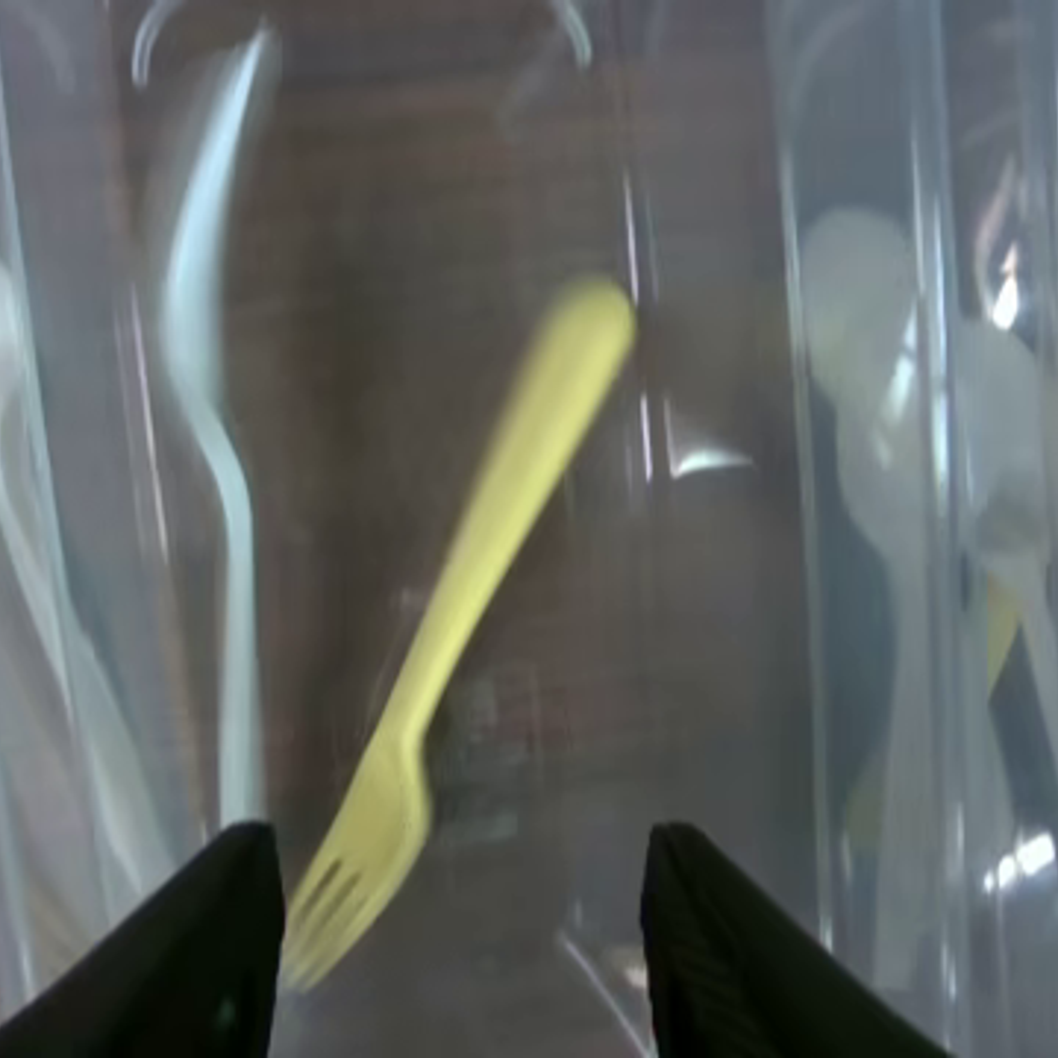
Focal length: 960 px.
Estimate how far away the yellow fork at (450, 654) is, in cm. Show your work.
True span ≈ 18.2 cm
Edges: (309, 985), (610, 282)
Span in the image = √((610 - 309)² + (985 - 282)²) = 765 px
Distance = focal length × true span / span in the image = 960 × 18.2 / 765 = 22.8 cm
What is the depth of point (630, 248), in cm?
22.2
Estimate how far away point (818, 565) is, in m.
0.233
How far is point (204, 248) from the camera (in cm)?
20.9
